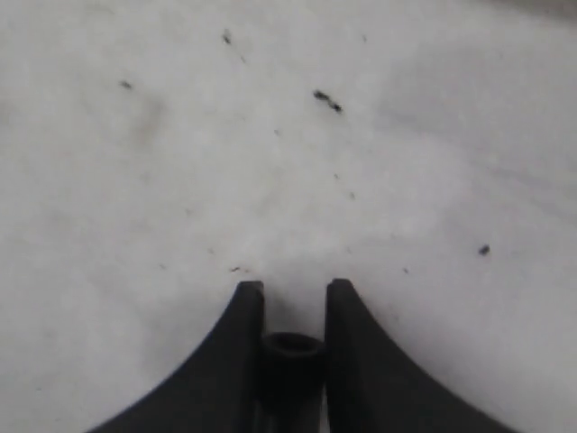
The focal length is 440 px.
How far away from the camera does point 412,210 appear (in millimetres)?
126

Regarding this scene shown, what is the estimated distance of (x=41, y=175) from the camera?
0.431 ft

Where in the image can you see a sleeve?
(290, 356)

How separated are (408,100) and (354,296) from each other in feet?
0.198

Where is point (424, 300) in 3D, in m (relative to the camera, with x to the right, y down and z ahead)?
(0.037, 0.030, 0.124)

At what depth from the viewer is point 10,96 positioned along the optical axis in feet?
0.442

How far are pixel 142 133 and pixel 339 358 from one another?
88 mm

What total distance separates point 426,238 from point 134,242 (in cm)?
8.5

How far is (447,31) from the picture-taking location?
0.433 ft

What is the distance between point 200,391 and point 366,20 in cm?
11.2

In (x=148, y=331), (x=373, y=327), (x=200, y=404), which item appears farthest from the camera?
(x=148, y=331)

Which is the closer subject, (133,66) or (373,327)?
(373,327)

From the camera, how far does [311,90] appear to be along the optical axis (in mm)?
131

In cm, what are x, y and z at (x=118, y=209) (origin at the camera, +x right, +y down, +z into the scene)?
(-5.1, 0.4, 12.9)

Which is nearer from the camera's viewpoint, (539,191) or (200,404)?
(200,404)

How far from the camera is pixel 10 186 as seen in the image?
131 mm

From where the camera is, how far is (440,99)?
0.130 metres

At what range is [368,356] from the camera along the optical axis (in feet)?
0.267
